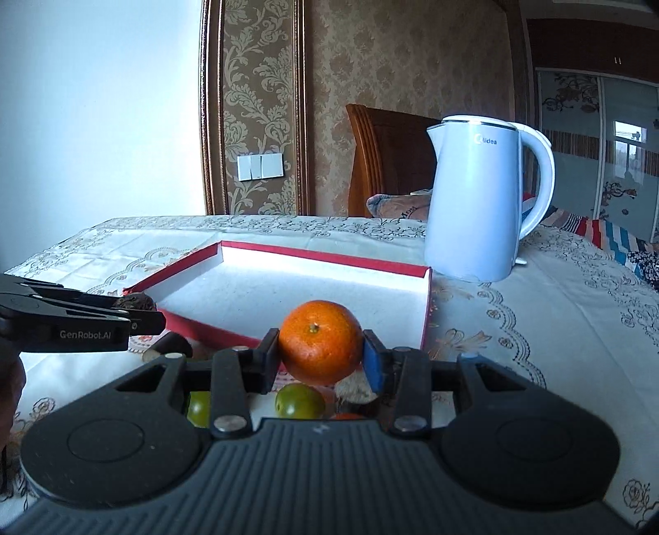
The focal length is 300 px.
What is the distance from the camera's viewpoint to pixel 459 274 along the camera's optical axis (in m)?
0.41

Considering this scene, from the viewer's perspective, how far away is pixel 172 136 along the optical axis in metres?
0.90

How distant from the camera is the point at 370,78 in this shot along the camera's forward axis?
1264mm

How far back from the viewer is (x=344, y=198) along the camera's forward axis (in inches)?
54.30

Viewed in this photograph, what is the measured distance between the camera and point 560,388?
19.4cm

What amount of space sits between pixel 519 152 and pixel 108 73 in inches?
47.28

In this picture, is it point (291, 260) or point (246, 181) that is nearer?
point (291, 260)

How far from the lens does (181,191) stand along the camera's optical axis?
3.214 feet

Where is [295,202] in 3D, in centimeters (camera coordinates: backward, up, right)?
(-119.8, 22.8, -9.8)

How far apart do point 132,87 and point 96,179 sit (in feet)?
1.15

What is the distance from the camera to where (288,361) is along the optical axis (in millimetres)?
124

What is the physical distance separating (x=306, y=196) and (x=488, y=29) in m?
2.19

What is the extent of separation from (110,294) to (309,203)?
0.94m

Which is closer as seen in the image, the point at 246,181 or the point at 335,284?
the point at 335,284

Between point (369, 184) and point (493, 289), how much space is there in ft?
3.11

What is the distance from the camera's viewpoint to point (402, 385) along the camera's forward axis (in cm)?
7.2

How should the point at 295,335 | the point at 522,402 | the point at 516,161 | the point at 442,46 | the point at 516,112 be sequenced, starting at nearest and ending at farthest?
the point at 522,402 < the point at 295,335 < the point at 516,161 < the point at 442,46 < the point at 516,112

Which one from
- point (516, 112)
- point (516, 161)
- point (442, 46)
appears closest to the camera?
point (516, 161)

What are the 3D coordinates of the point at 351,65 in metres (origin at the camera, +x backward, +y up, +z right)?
(-1.189, 0.887, 0.145)

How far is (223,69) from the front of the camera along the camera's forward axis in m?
0.88

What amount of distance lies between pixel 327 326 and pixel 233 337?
151mm

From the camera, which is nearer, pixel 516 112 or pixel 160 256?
pixel 160 256

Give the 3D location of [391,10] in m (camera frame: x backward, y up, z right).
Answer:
(-1.192, 1.322, 0.380)
